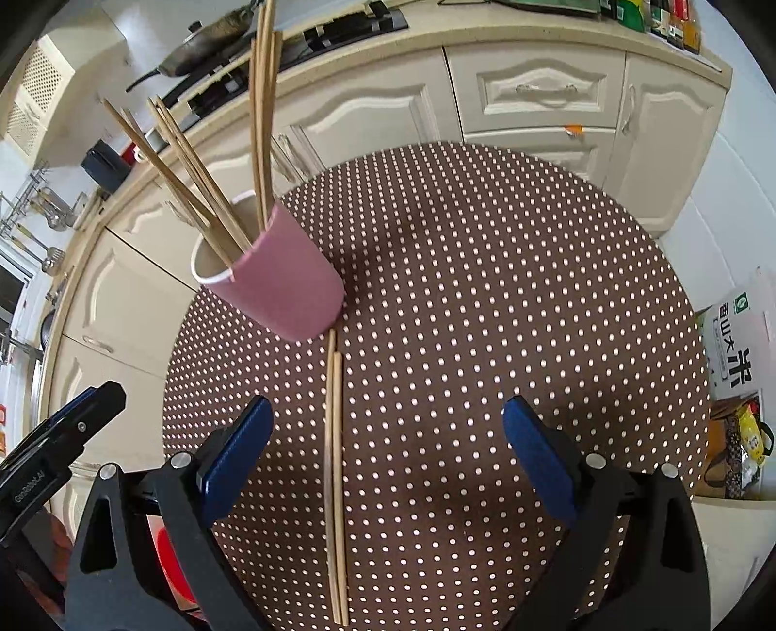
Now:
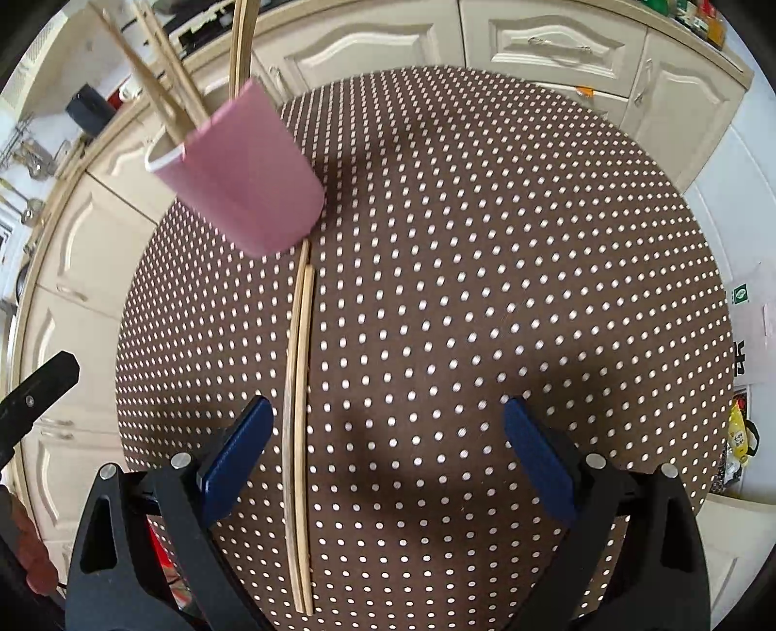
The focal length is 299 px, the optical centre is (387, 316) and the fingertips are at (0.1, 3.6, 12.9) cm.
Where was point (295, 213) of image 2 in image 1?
[321, 309]
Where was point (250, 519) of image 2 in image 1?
[296, 550]
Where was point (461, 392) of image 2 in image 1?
[474, 426]
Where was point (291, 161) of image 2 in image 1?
[314, 270]
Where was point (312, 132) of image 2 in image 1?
[326, 221]
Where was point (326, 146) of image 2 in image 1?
[340, 237]
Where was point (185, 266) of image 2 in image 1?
[224, 342]
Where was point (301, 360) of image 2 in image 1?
[336, 427]
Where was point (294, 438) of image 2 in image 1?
[333, 486]
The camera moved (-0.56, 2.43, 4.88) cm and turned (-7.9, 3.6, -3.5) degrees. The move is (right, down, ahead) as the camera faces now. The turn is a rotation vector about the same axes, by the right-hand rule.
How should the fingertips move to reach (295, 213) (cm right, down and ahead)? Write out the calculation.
In image 1: (321, 309)
Lens distortion: too large to triangulate
Depth ~ 17.6 cm
Right of the camera ~ -5.9 cm
Down from the camera ~ -6.6 cm
From the fingertips = (right, down, depth) - fingertips = (-5.9, -6.6, 17.6) - (0.1, 3.6, 12.9) = (-6.0, -10.2, 4.7) cm
Is that point where the fingertips would close? no
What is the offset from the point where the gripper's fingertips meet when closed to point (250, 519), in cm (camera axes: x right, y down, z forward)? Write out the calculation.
In image 1: (296, 550)
Lens distortion: too large to triangulate
Depth ~ 14.3 cm
Right of the camera ~ -8.8 cm
Down from the camera ~ 12.9 cm
From the fingertips = (right, down, depth) - fingertips = (-8.8, 12.9, 14.3) - (0.1, 3.6, 12.9) = (-8.9, 9.3, 1.4) cm
Is that point where the fingertips would close? no
